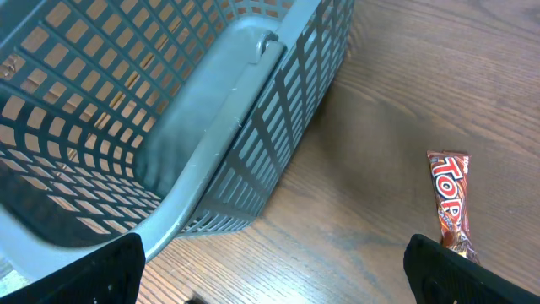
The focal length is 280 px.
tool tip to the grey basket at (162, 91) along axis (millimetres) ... 370
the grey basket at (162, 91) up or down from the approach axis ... down
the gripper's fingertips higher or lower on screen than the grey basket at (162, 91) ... lower
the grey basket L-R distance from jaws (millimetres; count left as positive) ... 178
